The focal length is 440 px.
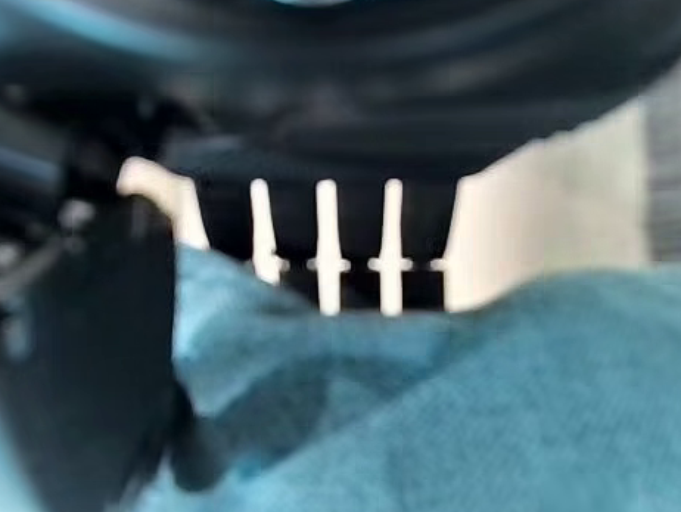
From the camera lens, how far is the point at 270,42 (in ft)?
0.172

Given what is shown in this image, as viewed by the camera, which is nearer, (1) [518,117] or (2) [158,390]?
(1) [518,117]

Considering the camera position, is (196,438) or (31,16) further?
(196,438)

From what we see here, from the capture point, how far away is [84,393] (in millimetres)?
79

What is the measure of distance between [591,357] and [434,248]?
0.157ft

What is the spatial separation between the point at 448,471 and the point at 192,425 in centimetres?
6.0

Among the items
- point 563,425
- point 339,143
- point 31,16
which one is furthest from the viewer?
point 563,425

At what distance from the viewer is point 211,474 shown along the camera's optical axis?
10.2cm

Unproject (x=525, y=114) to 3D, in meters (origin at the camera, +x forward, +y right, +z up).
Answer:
(0.066, 0.028, 0.021)

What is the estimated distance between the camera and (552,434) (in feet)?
0.316

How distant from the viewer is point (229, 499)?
99mm

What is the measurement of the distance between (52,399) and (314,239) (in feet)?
0.233

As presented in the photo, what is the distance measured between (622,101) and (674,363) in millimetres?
67

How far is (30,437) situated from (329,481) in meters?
0.057

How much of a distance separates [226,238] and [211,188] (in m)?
0.026

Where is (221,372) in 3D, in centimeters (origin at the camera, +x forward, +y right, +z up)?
(11.2, -3.0, -2.9)

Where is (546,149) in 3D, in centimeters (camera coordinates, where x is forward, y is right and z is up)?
(35.9, 16.7, 8.6)

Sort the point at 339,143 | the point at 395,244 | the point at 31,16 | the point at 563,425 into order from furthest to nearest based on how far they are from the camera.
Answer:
the point at 395,244
the point at 563,425
the point at 339,143
the point at 31,16

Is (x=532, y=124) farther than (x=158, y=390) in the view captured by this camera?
No

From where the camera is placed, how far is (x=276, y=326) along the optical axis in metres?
0.114

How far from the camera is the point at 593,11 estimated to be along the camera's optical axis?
5.2 cm

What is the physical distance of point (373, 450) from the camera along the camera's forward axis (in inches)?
3.84

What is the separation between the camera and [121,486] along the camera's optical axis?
3.75 inches
